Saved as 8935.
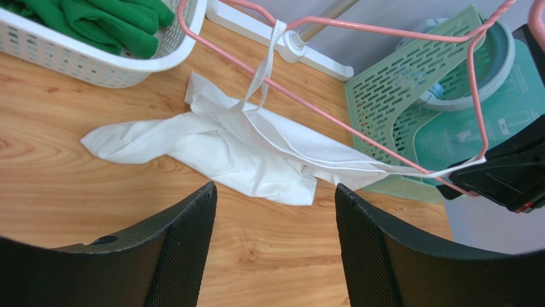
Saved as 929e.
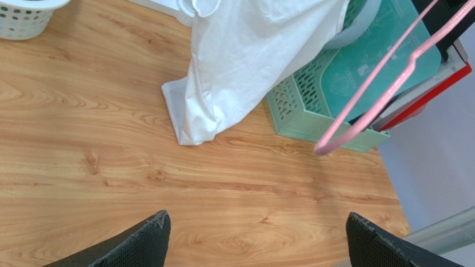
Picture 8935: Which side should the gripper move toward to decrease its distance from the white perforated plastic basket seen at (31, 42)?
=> left
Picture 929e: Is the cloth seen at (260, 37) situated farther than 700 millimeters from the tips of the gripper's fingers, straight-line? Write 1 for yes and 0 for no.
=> 0
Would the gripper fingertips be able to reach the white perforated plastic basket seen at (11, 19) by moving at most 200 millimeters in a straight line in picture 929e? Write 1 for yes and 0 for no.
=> 0
